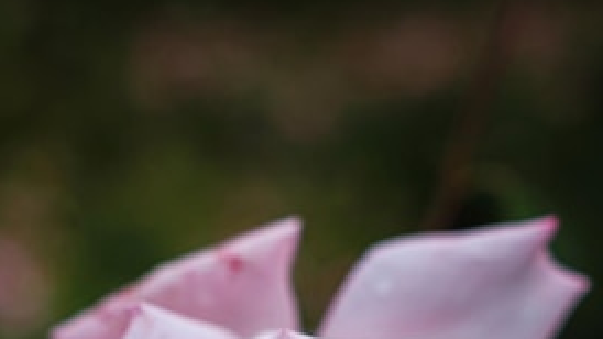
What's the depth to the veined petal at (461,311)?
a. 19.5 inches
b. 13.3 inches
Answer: b
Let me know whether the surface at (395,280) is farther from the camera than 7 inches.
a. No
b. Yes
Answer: b
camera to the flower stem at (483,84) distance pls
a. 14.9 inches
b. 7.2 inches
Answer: a
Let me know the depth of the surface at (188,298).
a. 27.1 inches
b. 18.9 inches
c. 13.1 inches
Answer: c
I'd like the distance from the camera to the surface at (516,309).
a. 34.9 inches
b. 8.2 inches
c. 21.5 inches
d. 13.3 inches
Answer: d
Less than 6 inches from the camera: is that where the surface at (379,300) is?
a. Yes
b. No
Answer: b
